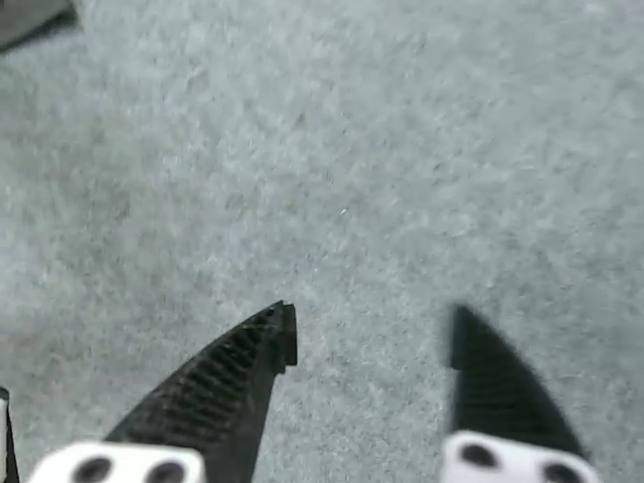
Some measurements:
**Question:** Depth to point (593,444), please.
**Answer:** 29.5 cm.

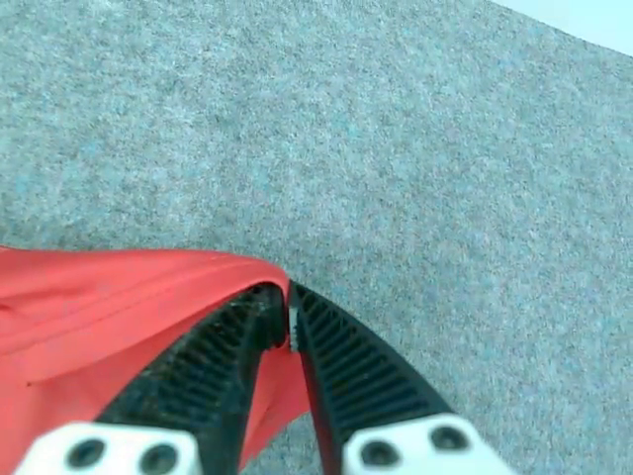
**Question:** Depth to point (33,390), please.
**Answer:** 14.6 cm.

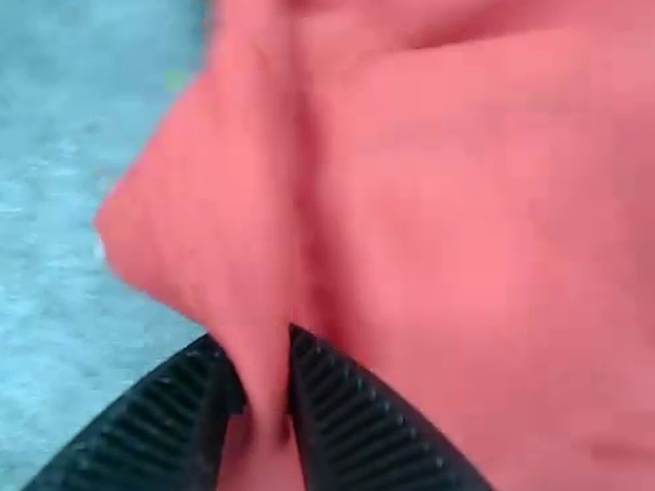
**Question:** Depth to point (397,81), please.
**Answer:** 13.7 cm.

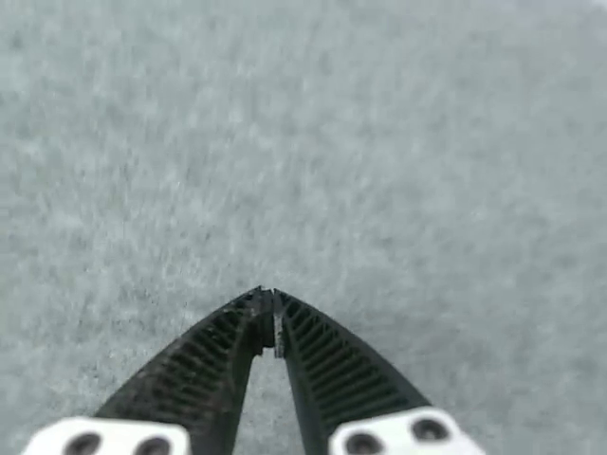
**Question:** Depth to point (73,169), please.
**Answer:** 22.3 cm.

